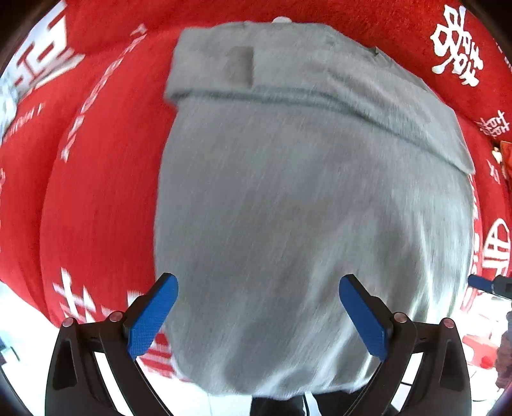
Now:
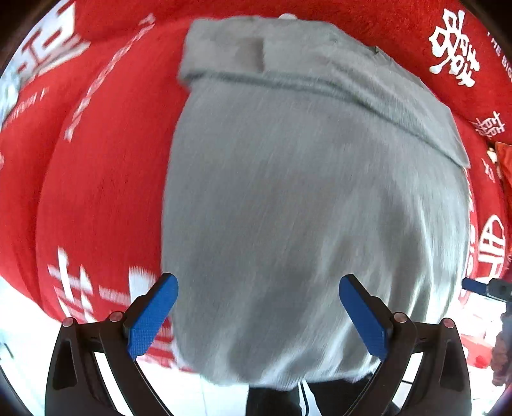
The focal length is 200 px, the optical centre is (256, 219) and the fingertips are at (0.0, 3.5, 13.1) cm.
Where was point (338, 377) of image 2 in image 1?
[334, 389]
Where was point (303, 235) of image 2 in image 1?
[293, 262]
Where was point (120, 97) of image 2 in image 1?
[112, 116]
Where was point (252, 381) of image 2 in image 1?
[250, 393]
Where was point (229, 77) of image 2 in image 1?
[217, 95]
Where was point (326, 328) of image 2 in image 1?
[317, 349]
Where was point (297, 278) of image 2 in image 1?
[287, 306]
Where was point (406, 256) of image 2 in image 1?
[403, 276]
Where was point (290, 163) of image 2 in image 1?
[281, 185]
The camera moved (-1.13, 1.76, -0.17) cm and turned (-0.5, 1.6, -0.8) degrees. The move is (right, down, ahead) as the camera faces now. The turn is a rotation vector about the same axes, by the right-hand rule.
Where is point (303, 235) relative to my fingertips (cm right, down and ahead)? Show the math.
Same point in image 1: (293, 262)
Lens distortion: small
Without the rotation = (293, 262) rotated by (0.5, -1.6, 0.8) degrees = (287, 260)
Shift in y = 260 - 235 = 25 px
Pixels from centre = 260 - 219 = 41 px
Depth = (focal length × move down - pixels from centre × move ahead) / shift = (200 × 1.76 - 41 × (-0.17)) / 25 = (352 - (-6.97)) / 25 = 358.97 / 25 = 14.4 cm
Right of the camera = (x - centre x) × depth / focal length = (303 - 256) × 14.4 / 200 = 3.4 cm
Down from the camera = (y - centre y) × depth / focal length = (235 - 219) × 14.4 / 200 = 1.2 cm
Offset = (right, down, depth) - fingertips = (3.4, 1.2, 14.4) - (0.0, 3.5, 13.1) = (3.4, -2.3, 1.3) cm
Is that point where the fingertips would close? no
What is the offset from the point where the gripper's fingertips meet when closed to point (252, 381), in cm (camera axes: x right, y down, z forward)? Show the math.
Same point in image 1: (250, 393)
Lens distortion: too large to triangulate
Estimated depth ≈ 13.0 cm
Right of the camera ≈ -0.4 cm
Down from the camera ≈ 14.0 cm
Offset = (right, down, depth) - fingertips = (-0.4, 14.0, 13.0) - (0.0, 3.5, 13.1) = (-0.4, 10.5, -0.1) cm
Is that point where the fingertips would close? no
